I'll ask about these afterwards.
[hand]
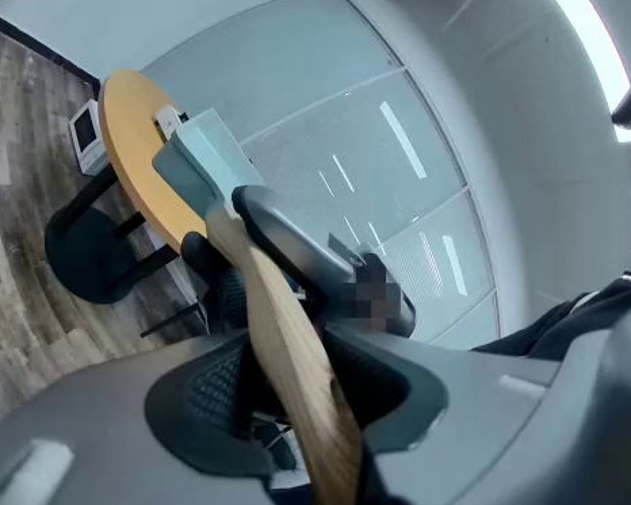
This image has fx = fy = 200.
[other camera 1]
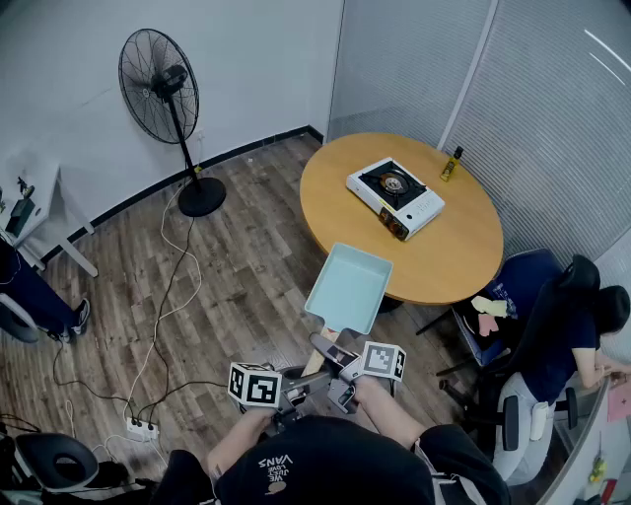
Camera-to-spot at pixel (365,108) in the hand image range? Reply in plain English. Its depth is about 1.22 metres.
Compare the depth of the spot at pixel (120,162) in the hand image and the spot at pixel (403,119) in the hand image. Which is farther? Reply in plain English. The spot at pixel (403,119) in the hand image sits farther back.
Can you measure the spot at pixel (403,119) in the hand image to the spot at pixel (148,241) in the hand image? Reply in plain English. Looks like 2.05 metres.
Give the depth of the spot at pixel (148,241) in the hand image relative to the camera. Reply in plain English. 1.17 metres or so.
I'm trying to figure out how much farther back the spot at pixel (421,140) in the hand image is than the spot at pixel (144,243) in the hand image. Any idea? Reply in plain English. Around 0.18 metres deeper.
